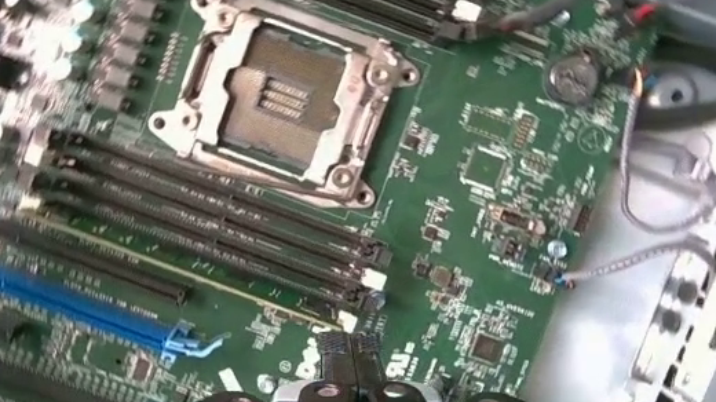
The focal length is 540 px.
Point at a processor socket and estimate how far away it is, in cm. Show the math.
Location: (287, 90)
Opposite edges: (188, 65), (375, 131)
Span in the image = sqrt((375 - 188)^2 + (131 - 65)^2) = 198 px
Actual span: about 8.4 cm
Depth = focal length * actual span / span in the image = 540 * 8.4 / 198 = 22.9 cm
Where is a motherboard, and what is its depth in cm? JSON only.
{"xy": [226, 142], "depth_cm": 23.5}
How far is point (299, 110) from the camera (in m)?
0.235
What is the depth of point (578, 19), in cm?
23.5
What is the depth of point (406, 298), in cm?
24.0
